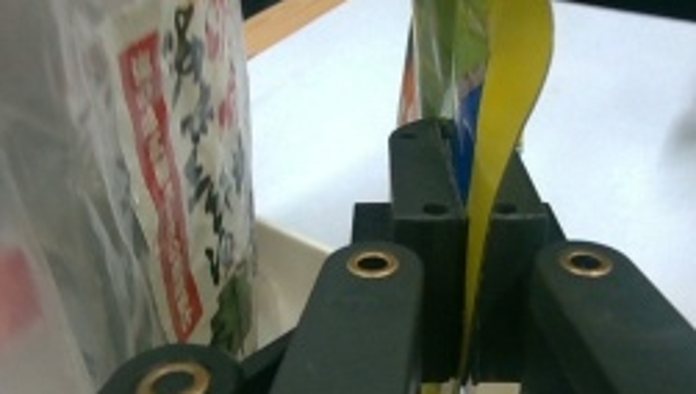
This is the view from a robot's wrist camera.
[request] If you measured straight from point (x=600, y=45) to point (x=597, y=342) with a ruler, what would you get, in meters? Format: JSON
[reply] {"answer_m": 0.549}
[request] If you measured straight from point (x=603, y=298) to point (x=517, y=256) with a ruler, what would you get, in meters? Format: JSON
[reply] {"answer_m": 0.016}
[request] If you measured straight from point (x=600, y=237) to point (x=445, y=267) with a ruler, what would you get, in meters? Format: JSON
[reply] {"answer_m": 0.286}
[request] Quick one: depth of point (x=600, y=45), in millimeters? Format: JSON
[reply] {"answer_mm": 543}
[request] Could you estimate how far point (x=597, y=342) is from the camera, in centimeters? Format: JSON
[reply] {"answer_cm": 6.1}
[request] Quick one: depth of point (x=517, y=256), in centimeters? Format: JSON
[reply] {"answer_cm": 8.3}
